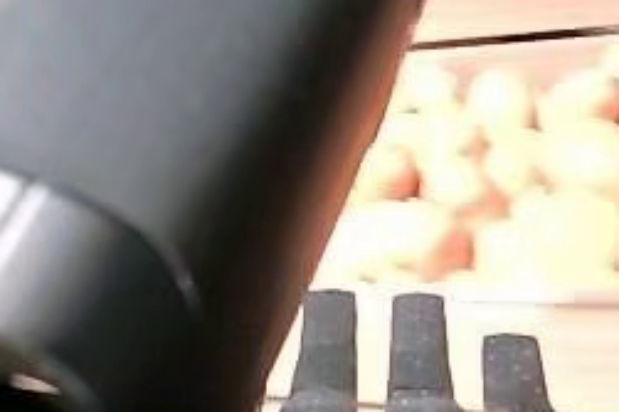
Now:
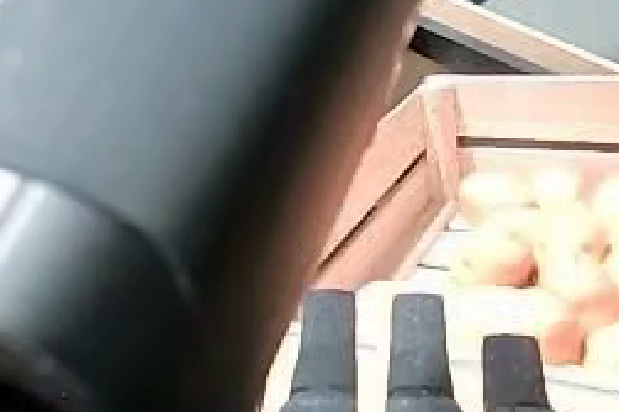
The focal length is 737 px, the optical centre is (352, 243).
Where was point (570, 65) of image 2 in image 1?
out of view
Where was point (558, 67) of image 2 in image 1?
out of view
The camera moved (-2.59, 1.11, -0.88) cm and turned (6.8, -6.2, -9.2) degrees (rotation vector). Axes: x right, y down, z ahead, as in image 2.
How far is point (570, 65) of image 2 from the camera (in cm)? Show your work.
In image 1: out of view, so can't triangulate
Estimated depth ≈ 72.6 cm
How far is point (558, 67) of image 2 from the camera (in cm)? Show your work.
In image 1: out of view, so can't triangulate
Estimated depth ≈ 73.1 cm
